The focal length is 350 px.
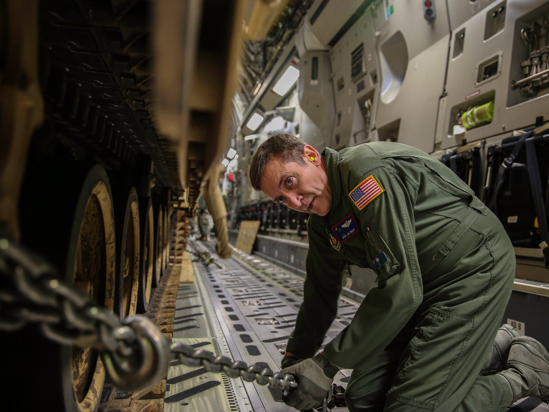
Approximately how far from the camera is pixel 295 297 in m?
4.21

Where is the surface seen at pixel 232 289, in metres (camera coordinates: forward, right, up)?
(4.63, -0.55, -1.09)

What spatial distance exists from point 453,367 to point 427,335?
144 mm

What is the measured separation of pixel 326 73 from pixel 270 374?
6004 mm

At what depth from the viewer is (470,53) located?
332 cm

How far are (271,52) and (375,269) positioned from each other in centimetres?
986

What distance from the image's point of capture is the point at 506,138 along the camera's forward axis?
272cm

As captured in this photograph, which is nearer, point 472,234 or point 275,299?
point 472,234

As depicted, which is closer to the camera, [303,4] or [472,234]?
[472,234]

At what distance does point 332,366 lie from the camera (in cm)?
137

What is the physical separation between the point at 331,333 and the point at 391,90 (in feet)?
10.8

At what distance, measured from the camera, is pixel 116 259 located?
1746mm

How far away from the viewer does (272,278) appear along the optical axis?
18.4ft

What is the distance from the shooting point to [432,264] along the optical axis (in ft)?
5.05

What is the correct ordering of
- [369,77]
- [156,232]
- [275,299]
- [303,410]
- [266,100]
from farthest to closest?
[266,100]
[369,77]
[275,299]
[156,232]
[303,410]

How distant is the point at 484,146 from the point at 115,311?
10.0 ft

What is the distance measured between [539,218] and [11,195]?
293 centimetres

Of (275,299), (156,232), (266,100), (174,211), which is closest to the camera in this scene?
(156,232)

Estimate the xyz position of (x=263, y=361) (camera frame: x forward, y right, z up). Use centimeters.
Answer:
(225, -7, -99)

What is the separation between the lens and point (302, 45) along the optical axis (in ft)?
20.4

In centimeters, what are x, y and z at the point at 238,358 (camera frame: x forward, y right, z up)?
(228, -23, -98)

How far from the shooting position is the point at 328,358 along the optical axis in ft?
4.42

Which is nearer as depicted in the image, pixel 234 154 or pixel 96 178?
pixel 96 178
